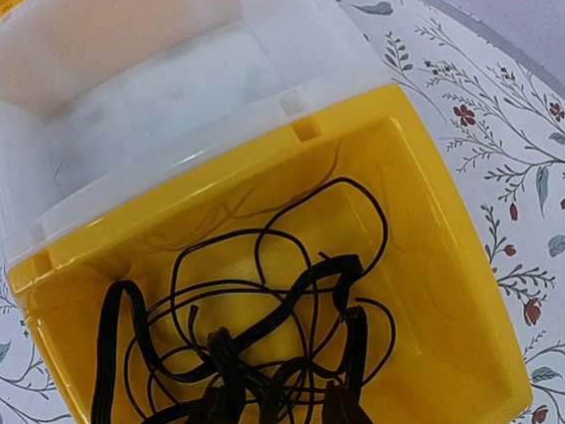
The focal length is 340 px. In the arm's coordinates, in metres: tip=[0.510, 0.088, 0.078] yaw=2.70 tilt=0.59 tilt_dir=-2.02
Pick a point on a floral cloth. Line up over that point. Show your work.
Floral cloth: at (513, 144)
Where the gripper would land: (274, 354)
Offset right in the picture ≈ 0.155 m
Offset up in the picture ≈ 0.111 m
Picture right, in the arm's axes = (cos(yaw), sin(yaw)) = (cos(2.70), sin(2.70)) = (-0.904, 0.427)
Picture up, in the arm's axes = (-sin(yaw), cos(yaw)) = (-0.427, -0.904)
Move = offset right × picture right + offset up × picture up = 0.155 × (-0.904, 0.427) + 0.111 × (-0.427, -0.904) = (-0.188, -0.034) m
New position = tip + move = (0.510, 0.088) + (-0.188, -0.034) = (0.322, 0.054) m
Length of the move = √((-0.188)² + (-0.034)²) = 0.191 m
Already lined up (within 0.02 m)? 0.191 ≥ 0.02, so no
